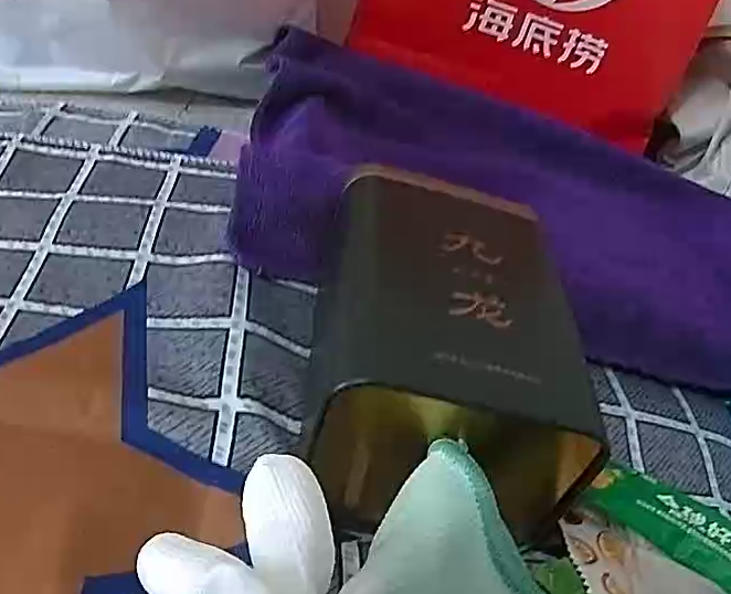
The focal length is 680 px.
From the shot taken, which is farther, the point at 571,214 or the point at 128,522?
the point at 571,214

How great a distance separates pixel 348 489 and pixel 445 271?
0.072m

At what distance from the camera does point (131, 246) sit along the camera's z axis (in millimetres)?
276

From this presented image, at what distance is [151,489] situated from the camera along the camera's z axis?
0.187 m

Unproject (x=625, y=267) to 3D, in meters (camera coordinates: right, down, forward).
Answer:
(0.153, -0.024, 0.387)

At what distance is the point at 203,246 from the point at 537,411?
0.552 ft

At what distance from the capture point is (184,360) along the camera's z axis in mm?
231

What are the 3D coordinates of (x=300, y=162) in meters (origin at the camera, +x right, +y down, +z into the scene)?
(-0.024, -0.053, 0.264)

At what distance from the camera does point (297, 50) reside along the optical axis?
38.4 centimetres

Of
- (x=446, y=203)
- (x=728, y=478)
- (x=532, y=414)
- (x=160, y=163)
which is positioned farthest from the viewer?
(x=160, y=163)

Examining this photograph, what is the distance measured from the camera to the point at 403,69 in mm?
440

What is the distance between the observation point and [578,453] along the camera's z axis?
0.175 m

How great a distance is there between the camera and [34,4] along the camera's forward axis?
323 mm

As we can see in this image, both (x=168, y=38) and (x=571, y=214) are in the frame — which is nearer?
(x=168, y=38)

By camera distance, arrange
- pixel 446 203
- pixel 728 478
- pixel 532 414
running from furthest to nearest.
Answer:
pixel 728 478 > pixel 446 203 > pixel 532 414

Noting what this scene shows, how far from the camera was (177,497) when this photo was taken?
188 millimetres

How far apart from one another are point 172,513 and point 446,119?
0.331 meters

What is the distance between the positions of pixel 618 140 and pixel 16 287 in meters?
0.410

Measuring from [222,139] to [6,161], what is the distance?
117 mm

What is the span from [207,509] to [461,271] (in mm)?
105

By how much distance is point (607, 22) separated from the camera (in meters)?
0.418

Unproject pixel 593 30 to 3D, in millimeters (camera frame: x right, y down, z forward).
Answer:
(151, -190, 422)

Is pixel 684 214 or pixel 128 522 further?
pixel 684 214
